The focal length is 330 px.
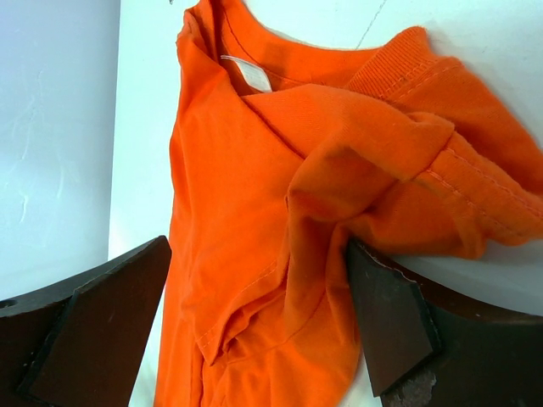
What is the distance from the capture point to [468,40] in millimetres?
106

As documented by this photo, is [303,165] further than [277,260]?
No

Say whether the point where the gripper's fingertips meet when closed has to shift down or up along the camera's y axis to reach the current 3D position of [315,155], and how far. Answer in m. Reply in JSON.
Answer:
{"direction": "up", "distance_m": 0.036}

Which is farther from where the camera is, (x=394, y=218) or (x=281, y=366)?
(x=281, y=366)

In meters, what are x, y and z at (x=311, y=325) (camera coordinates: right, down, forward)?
(0.019, 0.055, 0.157)

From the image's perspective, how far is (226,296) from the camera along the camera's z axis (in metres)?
0.215

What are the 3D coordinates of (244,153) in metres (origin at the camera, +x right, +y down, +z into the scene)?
(-0.016, -0.032, 0.193)

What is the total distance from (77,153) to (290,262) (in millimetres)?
622

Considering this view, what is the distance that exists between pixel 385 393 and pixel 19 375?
9.5 centimetres

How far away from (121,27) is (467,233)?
59.9cm

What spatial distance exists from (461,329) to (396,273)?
0.038 meters

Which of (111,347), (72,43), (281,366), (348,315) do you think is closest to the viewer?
(111,347)

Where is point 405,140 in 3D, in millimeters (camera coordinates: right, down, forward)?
(42, -21, 103)

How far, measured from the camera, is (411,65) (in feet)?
0.364

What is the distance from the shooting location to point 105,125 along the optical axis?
2.048 ft

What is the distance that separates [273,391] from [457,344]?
0.139 m

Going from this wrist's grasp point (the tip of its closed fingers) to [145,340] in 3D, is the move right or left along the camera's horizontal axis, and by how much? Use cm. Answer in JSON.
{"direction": "left", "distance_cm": 4.1}

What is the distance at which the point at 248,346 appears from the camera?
199 mm

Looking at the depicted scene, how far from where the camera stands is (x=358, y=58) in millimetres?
141

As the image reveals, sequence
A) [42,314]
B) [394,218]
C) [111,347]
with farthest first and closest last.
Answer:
[394,218], [111,347], [42,314]

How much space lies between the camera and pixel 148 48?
15.86 inches

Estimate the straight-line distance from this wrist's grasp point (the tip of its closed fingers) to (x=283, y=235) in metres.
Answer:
0.029

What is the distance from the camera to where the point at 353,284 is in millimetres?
139

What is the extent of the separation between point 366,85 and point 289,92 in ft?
0.146

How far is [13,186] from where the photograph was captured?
1.951 ft

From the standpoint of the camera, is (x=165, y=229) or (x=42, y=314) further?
(x=165, y=229)

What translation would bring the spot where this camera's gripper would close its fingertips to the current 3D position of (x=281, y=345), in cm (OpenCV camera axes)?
(1.1, 5.8, 3.1)
